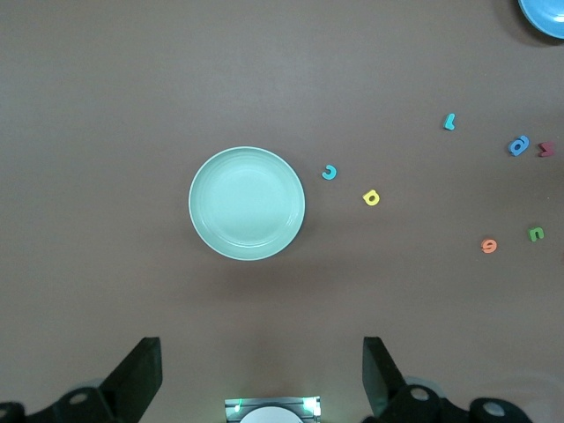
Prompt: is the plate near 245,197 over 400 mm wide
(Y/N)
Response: N

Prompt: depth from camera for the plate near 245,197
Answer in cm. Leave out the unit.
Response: 59.8

